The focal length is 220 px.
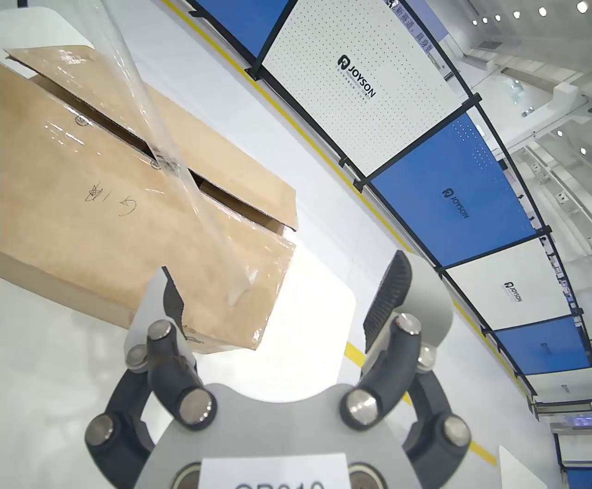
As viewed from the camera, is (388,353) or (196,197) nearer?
(388,353)

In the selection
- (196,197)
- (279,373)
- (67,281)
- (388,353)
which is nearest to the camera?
(388,353)

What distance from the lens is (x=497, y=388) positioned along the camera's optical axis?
2469 millimetres

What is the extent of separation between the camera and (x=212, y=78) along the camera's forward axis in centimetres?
163.7

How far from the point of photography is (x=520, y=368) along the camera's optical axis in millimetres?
3267

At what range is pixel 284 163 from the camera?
1696 mm

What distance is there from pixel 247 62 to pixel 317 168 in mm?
1279

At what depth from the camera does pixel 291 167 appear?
1730mm

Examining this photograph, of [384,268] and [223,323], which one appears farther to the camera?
[384,268]

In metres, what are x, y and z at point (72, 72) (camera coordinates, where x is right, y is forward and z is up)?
(-0.210, 0.189, 0.169)

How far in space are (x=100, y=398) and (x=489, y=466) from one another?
10.191ft

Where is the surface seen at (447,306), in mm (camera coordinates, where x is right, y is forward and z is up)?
(59, 81, -23)

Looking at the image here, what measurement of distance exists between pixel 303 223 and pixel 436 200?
1623mm

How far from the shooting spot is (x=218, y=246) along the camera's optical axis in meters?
0.211

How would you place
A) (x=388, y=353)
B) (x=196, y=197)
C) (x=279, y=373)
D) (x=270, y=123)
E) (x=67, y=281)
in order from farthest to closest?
(x=270, y=123) > (x=279, y=373) > (x=196, y=197) > (x=67, y=281) > (x=388, y=353)

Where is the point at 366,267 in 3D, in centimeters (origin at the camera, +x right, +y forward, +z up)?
(61.6, 177.3, -18.9)

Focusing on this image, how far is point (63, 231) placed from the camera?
6.03 inches

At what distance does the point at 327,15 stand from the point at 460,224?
231.8 cm

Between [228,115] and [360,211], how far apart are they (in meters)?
1.381

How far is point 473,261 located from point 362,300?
1905mm

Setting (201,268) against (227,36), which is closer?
(201,268)

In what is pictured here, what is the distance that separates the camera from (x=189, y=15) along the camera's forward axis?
6.034 feet

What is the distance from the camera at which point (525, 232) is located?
2047mm
